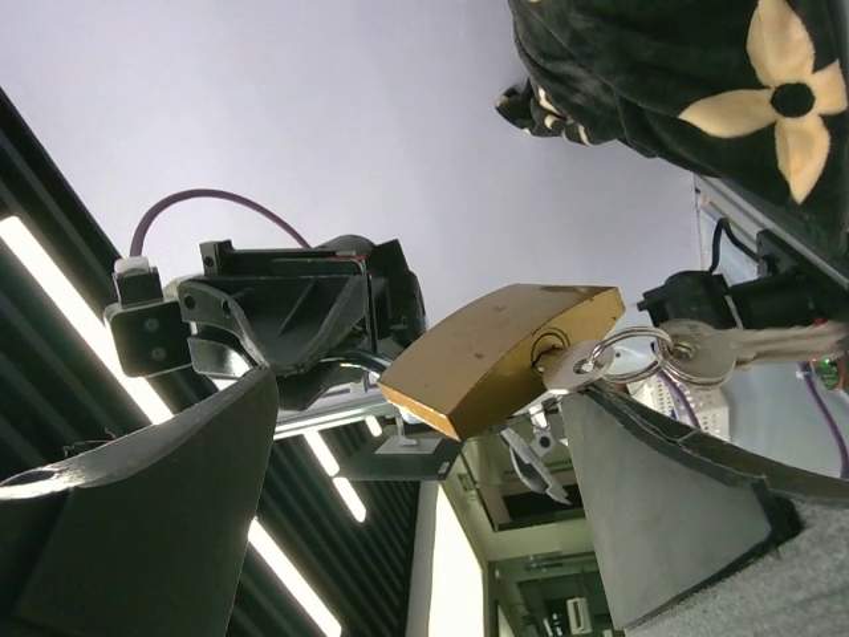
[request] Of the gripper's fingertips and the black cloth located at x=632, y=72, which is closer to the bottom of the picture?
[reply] The gripper's fingertips.
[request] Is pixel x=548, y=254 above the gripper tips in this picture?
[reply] Yes.
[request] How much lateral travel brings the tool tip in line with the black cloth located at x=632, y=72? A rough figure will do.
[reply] Right by 0.17 m.
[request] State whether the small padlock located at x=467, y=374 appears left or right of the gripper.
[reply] Right.
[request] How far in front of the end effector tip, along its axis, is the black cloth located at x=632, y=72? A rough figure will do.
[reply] 0.34 m.
